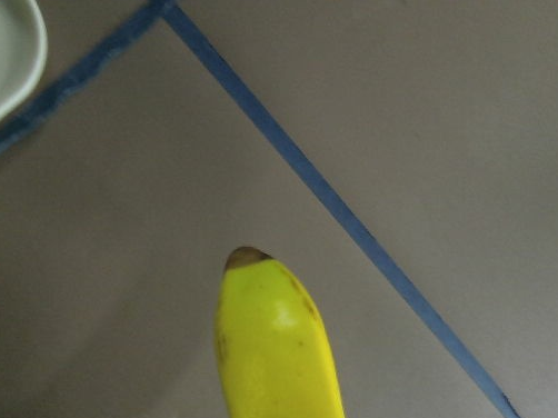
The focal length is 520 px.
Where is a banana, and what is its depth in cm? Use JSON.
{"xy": [275, 357], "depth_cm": 13.9}
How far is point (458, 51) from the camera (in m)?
0.301
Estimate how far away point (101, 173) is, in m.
0.239
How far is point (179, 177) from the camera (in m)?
0.251
